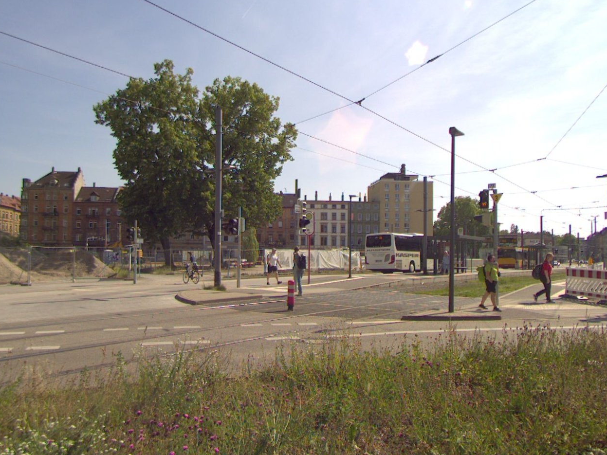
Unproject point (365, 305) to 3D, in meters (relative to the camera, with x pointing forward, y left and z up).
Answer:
(13.71, -1.74, -2.15)

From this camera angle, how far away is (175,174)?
45.8m

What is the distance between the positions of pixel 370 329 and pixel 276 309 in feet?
13.2

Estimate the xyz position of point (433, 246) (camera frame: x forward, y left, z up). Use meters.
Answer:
(36.82, -9.75, -1.40)

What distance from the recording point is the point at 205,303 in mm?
13908

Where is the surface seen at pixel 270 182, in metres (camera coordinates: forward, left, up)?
(54.20, 3.83, 4.88)

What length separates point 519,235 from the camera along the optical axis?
6110 centimetres

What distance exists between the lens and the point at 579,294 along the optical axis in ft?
58.3

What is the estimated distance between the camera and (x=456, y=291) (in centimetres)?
1955

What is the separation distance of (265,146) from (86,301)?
138 feet

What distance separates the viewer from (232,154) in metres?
55.7

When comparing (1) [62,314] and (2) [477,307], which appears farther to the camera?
(2) [477,307]

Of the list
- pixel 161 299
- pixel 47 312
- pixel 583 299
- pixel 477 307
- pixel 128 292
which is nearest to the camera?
pixel 47 312

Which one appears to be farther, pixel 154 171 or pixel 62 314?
pixel 154 171

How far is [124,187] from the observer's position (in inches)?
1905

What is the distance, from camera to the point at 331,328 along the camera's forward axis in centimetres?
953

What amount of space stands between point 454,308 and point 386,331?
4.15 metres

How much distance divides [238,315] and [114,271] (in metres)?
24.3

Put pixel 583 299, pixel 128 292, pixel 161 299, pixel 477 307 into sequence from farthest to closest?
pixel 128 292 → pixel 583 299 → pixel 161 299 → pixel 477 307

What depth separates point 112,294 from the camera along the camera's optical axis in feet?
54.3

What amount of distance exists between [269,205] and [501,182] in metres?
37.1

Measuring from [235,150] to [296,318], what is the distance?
152ft

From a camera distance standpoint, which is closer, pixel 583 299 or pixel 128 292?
pixel 583 299
